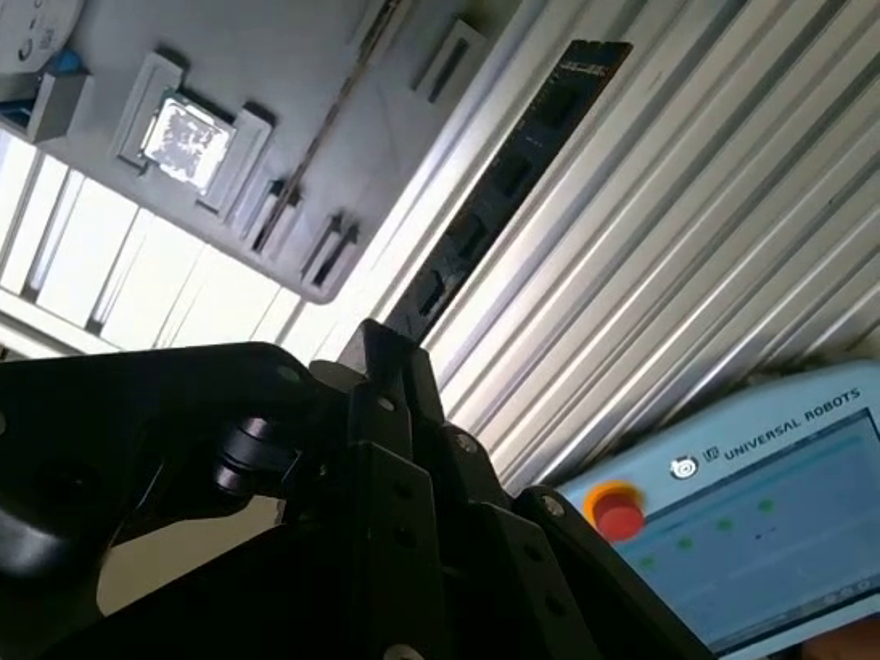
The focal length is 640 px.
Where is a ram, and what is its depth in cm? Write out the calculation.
Position in the image: (497, 184)
Edge pixels: (399, 332), (602, 44)
Span in the image = sqrt((602 - 399)^2 + (332 - 44)^2) = 352 px
True span ≈ 7.6 cm
Distance = focal length * true span / span in the image = 640 * 7.6 / 352 = 13.8 cm
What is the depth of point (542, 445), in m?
0.417
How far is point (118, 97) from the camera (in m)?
0.307
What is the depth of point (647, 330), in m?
0.378
